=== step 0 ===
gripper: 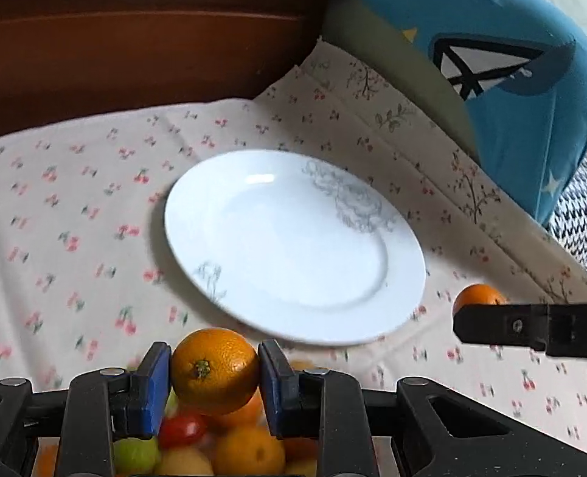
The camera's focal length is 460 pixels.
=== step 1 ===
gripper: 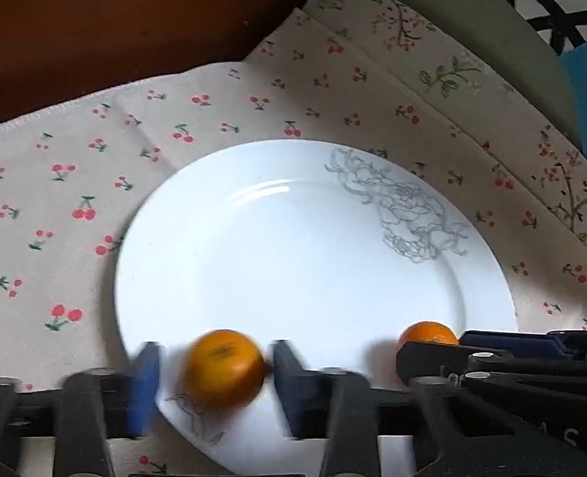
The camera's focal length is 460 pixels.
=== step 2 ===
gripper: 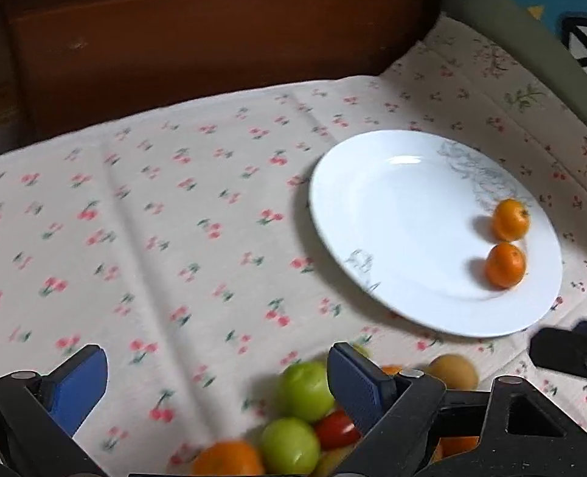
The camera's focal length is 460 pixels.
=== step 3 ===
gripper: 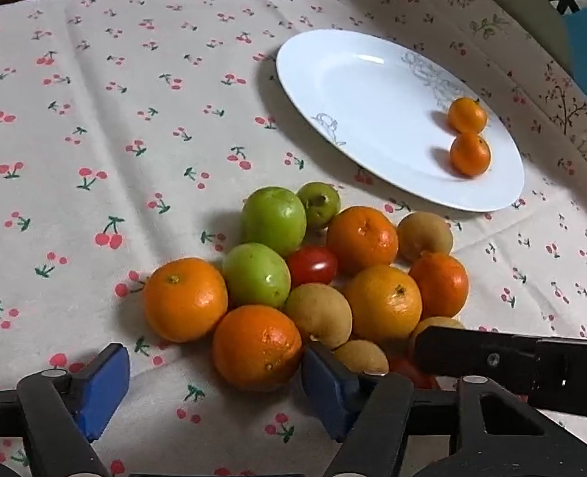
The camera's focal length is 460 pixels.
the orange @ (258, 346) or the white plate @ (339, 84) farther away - the white plate
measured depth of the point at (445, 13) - 41.1 cm
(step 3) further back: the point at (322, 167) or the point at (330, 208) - the point at (322, 167)
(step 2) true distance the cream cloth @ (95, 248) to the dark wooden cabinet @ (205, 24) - 23.6 cm
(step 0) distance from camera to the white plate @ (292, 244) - 34.4 cm
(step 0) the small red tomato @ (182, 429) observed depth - 20.5 cm
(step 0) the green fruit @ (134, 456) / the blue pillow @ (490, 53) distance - 37.8 cm
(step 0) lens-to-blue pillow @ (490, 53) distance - 33.3 cm
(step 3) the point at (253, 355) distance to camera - 15.4 cm
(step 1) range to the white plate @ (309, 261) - 23.3 cm
